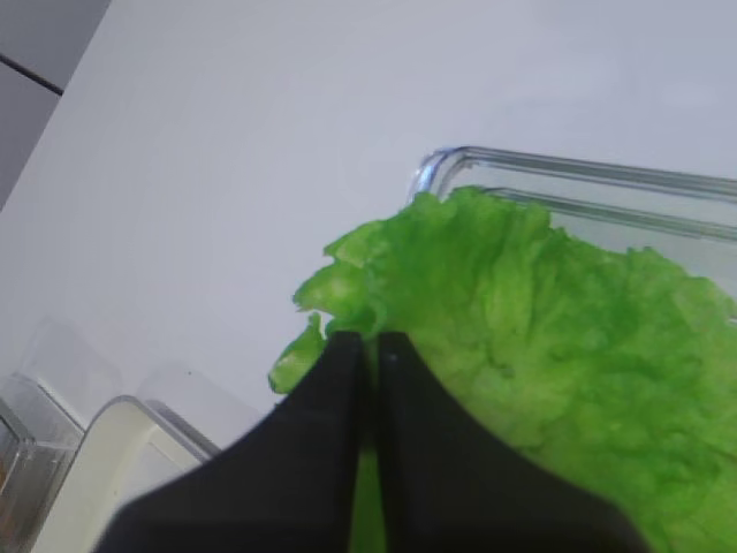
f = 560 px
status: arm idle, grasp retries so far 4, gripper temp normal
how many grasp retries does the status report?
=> 4 retries
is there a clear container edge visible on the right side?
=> Yes, there is.
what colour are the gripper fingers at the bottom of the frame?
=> Black
Based on this photo, what's the distance between the lettuce leaf seen at (x=553, y=335) and the point at (x=489, y=52), in mm? No need to be exact. Leave out the unit.
=> 159
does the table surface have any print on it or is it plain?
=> It looks plain, with no print on it.
